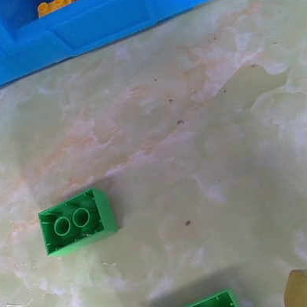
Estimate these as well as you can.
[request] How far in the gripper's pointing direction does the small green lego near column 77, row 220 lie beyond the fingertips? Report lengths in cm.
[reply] ~10.8 cm
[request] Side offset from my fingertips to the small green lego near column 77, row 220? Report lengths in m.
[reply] Left: 0.037 m
